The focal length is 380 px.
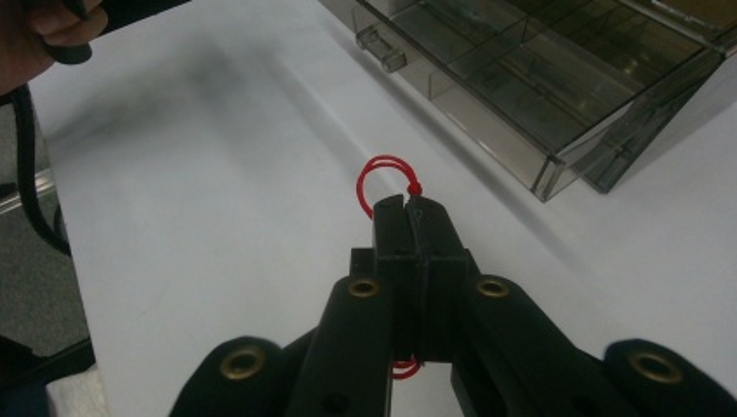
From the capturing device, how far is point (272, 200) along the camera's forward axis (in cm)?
25.5

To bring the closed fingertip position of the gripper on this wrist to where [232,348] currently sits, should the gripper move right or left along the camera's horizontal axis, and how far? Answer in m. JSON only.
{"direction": "left", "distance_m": 0.030}

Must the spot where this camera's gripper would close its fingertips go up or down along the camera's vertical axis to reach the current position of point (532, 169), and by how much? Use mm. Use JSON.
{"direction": "up", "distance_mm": 22}

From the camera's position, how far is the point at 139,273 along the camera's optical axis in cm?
23.7

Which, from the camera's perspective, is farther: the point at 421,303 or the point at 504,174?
the point at 504,174

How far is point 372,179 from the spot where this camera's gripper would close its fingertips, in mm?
146

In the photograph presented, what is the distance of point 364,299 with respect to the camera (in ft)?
0.23

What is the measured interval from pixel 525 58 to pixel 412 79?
8.2 centimetres

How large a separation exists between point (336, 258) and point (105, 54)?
0.32m

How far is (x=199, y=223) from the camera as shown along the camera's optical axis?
251mm

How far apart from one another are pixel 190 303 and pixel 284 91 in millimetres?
177

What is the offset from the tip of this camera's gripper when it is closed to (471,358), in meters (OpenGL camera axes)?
(0.011, -0.022, 0.041)

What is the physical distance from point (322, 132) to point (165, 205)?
12.1 cm

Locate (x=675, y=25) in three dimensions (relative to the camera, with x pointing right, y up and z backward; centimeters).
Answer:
(12.9, 7.7, -15.8)

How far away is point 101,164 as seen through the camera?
28.7cm

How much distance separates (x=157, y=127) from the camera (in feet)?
0.99

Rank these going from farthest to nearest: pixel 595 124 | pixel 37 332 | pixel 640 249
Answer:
1. pixel 37 332
2. pixel 640 249
3. pixel 595 124

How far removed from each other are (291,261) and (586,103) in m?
0.19

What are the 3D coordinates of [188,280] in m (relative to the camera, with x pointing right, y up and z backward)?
(-0.110, -0.045, -0.231)

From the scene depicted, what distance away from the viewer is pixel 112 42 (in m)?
0.36

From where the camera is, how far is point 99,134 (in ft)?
1.00

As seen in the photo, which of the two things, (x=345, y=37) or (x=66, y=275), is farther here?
(x=66, y=275)

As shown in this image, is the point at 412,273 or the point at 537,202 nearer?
the point at 412,273

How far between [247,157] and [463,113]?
0.544 feet

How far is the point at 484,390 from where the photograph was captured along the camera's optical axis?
66 millimetres

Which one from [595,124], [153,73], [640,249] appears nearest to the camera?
[595,124]

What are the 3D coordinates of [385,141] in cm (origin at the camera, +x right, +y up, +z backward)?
(1.2, 4.8, -27.2)
